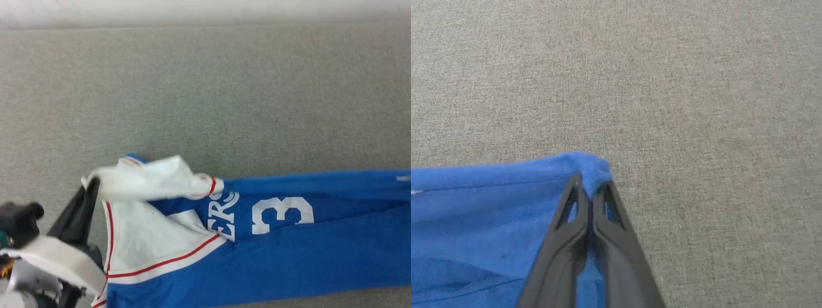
Query: Note to self: check how much farther the point at (674, 36) is from the camera than the point at (676, 283). Report lengths in cm. Digits only.
Result: 7.0
Query: The point at (816, 13) vs the point at (706, 137): how much deeper into the scene is the first? Report lengths in cm. Digits only.
Result: 5.5
Query: Tell me how far into the scene the point at (700, 73) sits, measured from the camera. Report lengths in cm. Digits only.
Result: 22.0
Query: I'd like to know the distance between the point at (700, 73) and the point at (495, 83). Report lengths in cm. Digits only.
Result: 14.8
Query: depth of the point at (607, 72)
Report lengths in cm. Digits only.
Result: 22.0
Query: From the camera, how far is the point at (495, 83)? Report lengths in cm. Digits only.
Result: 21.6
